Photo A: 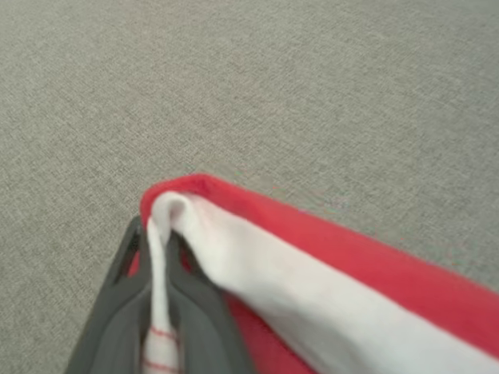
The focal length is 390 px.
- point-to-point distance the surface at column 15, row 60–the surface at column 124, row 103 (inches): 4.3
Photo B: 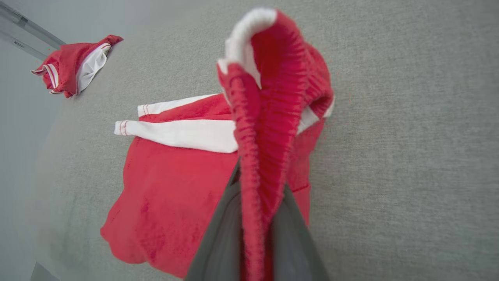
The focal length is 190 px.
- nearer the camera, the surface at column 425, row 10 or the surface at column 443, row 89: surface at column 443, row 89
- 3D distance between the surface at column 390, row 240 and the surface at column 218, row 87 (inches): 7.8
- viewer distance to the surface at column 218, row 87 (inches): 8.5
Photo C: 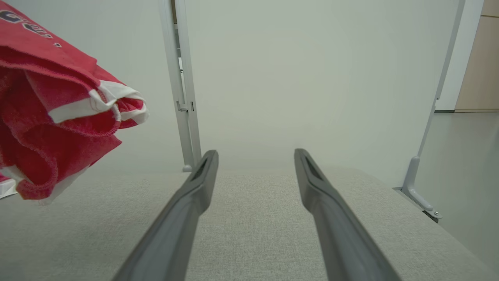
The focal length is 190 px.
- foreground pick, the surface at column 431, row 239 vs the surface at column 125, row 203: surface at column 431, row 239
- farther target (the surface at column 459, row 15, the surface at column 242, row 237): surface at column 459, row 15
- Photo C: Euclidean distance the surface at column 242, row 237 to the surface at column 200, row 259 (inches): 2.5
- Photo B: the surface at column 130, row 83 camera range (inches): 12.3
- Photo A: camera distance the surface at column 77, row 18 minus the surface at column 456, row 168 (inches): 3.6
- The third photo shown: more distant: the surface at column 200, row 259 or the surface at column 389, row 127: surface at column 389, row 127
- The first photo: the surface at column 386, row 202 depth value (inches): 7.1
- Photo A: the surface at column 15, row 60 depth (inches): 10.0
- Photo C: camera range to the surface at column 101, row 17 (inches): 24.1
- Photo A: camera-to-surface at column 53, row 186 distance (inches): 7.2
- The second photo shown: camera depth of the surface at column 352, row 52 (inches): 6.5
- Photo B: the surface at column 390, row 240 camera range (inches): 4.5
